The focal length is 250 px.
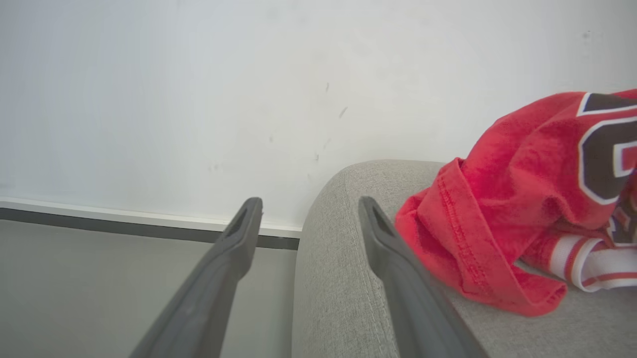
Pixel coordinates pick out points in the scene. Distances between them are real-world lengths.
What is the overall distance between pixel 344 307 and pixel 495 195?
12.5cm

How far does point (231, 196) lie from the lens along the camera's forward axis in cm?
50.5

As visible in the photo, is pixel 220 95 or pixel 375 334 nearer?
pixel 375 334

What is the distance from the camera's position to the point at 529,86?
40.6cm

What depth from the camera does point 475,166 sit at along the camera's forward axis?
165 mm

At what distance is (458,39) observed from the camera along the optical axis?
0.366 meters

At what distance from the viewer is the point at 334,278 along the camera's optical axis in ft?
0.668

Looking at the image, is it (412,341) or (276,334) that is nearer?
(412,341)

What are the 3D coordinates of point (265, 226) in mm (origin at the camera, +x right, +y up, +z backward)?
(-123, -68, -544)

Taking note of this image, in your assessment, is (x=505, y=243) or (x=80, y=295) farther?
(x=80, y=295)

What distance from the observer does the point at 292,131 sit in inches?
17.17

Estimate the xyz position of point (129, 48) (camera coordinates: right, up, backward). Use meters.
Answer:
(-0.296, 0.229, -0.357)

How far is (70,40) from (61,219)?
39.9 cm

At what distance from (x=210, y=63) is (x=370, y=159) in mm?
316

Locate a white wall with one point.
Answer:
[199, 74]

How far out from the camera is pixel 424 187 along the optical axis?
0.253 meters

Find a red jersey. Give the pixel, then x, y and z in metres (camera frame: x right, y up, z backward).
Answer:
(522, 199), at (0.112, -0.001, -0.131)

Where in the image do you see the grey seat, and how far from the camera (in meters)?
(338,259), 0.213 meters

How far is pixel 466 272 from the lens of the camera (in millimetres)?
128

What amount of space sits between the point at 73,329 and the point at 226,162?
38.0cm
